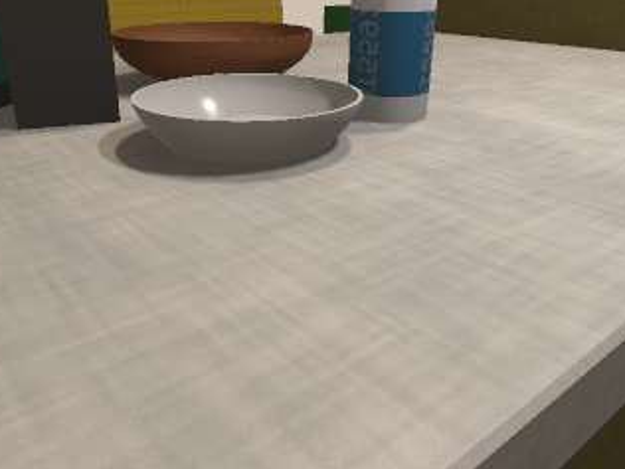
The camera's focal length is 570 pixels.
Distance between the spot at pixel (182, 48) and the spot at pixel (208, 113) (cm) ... 6.5
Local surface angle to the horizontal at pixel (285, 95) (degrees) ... 57
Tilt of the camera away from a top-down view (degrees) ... 64
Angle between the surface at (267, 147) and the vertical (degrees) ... 37
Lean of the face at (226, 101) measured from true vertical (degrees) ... 37
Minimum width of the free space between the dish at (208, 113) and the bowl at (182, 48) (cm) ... 3.6
